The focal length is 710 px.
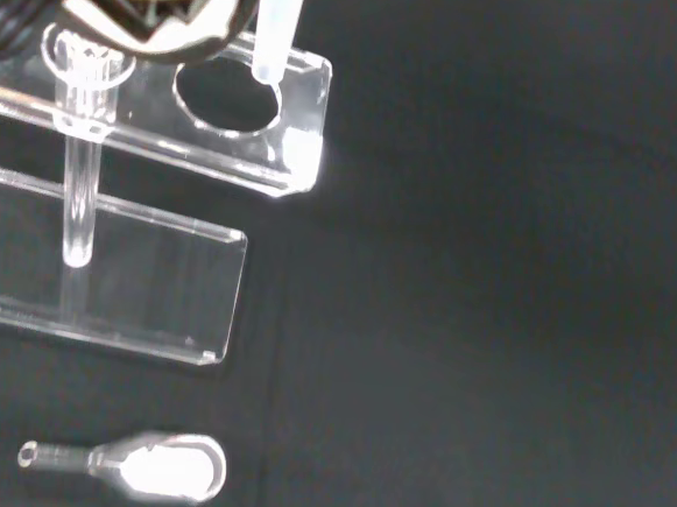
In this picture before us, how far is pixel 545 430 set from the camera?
19.89 inches

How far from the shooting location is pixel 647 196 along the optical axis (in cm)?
66.5

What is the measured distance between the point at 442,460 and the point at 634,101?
1.489 ft

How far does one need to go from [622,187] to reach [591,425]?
245mm

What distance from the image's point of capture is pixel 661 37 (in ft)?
2.636

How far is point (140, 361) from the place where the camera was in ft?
1.404

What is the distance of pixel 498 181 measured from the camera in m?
0.607

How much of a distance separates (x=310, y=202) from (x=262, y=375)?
14.2 cm

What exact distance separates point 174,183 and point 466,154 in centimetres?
25.4

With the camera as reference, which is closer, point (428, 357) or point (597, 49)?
point (428, 357)

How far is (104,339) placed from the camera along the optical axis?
427mm

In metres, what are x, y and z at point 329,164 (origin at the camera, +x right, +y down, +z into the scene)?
(-0.007, -0.069, 0.551)

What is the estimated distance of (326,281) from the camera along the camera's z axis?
0.499 m

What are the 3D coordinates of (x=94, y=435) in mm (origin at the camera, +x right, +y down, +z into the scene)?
(-136, 102, 400)

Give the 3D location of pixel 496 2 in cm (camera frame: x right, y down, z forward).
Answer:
(16.0, -25.4, 72.6)

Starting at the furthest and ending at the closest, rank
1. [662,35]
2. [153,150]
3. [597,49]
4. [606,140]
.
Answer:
[662,35], [597,49], [606,140], [153,150]

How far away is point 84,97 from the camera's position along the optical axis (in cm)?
26.9

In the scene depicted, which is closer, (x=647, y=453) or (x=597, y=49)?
(x=647, y=453)

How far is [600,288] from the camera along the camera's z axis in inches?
23.17

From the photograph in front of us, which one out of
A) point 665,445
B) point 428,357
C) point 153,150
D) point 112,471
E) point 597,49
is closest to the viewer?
point 153,150

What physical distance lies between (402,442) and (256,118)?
0.264 m

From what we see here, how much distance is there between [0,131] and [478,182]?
14.24 inches

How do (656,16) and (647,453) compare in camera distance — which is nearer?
(647,453)
